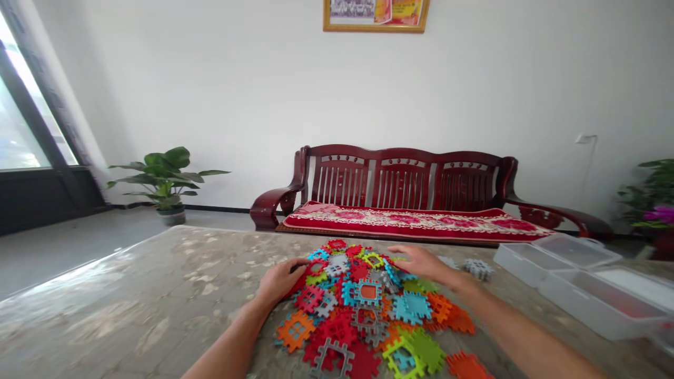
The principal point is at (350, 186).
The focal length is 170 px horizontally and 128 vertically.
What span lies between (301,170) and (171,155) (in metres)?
1.047

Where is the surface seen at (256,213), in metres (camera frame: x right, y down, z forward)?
(-0.482, 0.181, 0.853)

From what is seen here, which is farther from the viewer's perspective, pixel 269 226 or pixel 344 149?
pixel 344 149

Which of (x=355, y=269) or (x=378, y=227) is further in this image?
(x=378, y=227)

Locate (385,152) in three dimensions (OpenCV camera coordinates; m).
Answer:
(0.287, -0.368, 1.331)

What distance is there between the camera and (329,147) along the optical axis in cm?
133.4

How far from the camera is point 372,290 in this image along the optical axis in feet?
1.141

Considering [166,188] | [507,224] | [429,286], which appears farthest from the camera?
[166,188]

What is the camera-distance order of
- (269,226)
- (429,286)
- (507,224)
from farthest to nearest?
1. (507,224)
2. (269,226)
3. (429,286)

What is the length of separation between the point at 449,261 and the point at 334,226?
1.900 ft

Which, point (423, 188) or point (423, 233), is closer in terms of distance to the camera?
point (423, 233)

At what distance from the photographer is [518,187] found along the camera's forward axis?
12.781ft

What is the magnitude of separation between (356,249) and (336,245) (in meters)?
0.069

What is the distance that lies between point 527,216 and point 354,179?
4.168 ft

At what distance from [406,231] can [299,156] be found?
3.395 ft

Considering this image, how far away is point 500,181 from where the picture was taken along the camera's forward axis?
135.5 centimetres

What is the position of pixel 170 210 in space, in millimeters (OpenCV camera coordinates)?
(-1623, 276, 1500)

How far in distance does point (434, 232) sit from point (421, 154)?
82.8cm

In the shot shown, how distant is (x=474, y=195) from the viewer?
4.544ft

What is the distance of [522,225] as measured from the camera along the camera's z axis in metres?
1.091

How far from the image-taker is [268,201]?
2.866 ft

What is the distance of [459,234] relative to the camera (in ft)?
2.908

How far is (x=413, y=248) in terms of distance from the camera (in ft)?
1.211
